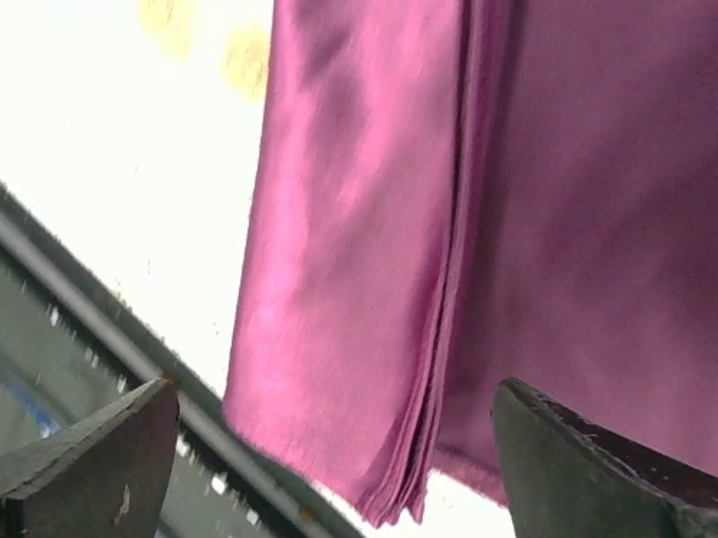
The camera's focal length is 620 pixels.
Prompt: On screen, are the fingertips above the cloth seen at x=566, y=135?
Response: no

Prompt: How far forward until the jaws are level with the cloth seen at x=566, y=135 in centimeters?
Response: approximately 5.8 centimetres

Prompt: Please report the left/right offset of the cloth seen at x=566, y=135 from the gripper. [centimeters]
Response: right: 6.0 centimetres

